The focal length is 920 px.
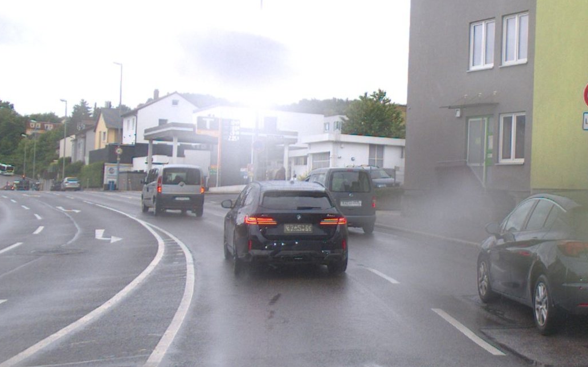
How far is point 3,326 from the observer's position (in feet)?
16.3

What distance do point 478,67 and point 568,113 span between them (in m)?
8.08

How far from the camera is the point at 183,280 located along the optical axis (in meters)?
14.8

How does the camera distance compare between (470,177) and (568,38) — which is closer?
(568,38)

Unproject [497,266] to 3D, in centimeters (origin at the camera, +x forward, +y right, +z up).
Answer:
(1183, 266, -103)

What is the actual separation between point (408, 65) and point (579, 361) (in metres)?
28.2

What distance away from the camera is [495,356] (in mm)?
8130

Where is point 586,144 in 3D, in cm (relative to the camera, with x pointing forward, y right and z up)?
(2406, 784, 99)

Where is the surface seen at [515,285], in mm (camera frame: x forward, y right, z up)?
(10712, 2622, -1156)

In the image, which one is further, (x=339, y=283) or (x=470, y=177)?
(x=470, y=177)

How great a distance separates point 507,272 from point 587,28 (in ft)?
49.8

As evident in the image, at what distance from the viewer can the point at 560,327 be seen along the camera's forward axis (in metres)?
8.73

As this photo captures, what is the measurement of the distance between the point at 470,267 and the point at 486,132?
53.7 feet

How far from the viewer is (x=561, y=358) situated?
845 centimetres

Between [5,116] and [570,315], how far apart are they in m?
5.70

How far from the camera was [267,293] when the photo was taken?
47.0 ft

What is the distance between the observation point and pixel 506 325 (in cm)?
1000

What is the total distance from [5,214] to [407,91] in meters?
31.7

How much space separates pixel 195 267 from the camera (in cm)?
1666

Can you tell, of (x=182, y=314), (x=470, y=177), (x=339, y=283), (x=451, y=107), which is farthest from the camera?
(x=451, y=107)

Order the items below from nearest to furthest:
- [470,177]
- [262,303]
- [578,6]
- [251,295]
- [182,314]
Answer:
1. [182,314]
2. [262,303]
3. [251,295]
4. [578,6]
5. [470,177]

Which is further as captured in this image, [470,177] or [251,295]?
[470,177]

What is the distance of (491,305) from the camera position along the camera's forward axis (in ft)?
38.2
